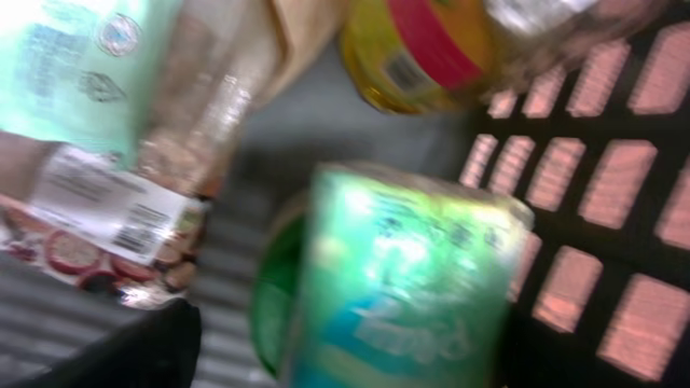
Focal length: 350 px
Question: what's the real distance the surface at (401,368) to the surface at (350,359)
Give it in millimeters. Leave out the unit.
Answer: 11

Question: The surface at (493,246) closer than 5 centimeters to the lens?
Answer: no

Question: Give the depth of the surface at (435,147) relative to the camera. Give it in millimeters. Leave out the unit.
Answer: 188

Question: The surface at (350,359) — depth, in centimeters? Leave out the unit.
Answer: 7.3

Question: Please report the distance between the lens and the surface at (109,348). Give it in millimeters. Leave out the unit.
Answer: 65

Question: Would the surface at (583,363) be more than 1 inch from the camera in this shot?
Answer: yes

